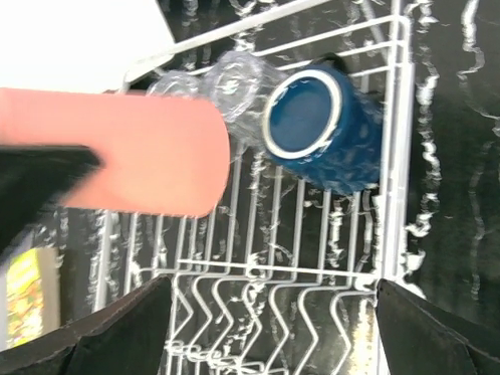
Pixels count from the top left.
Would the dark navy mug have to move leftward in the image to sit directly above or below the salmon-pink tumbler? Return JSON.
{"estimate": "yes"}
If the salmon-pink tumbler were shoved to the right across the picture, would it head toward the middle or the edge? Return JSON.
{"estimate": "the middle"}
